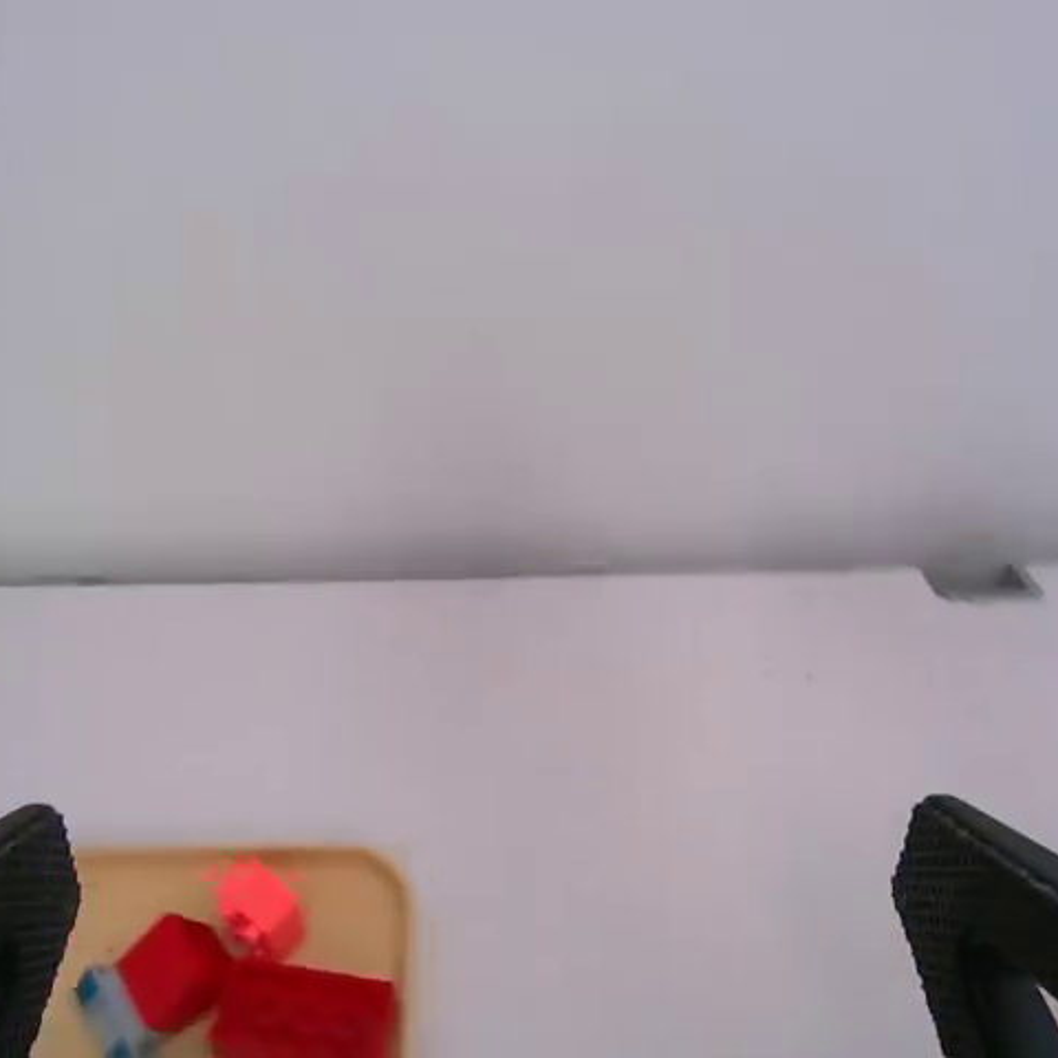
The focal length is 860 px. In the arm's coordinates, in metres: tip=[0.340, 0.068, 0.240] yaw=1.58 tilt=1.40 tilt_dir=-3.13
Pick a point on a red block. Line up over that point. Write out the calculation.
Red block: at (307, 1010)
Going straight down, the gripper lands: below the image
Gap right in the image ≈ -0.077 m
Gap up in the image ≈ 0.098 m
Image right, in the arm's axes = (cos(yaw), sin(yaw)) = (cos(1.58), sin(1.58)) = (-0.009, 1.000)
Image up, in the arm's axes = (-sin(yaw), cos(yaw)) = (-1.000, -0.009)
Move = gap right · image right + gap up · image up = -0.077 · (-0.009, 1.000) + 0.098 · (-1.000, -0.009) = (-0.097, -0.078) m
Target = tip + move = (0.340, 0.068) + (-0.097, -0.078) = (0.243, -0.010) m
Distance to move = √((-0.097)² + (-0.078)²) = 0.124 m
Lined up already (within 0.02 m)? 0.124 ≥ 0.02, so no
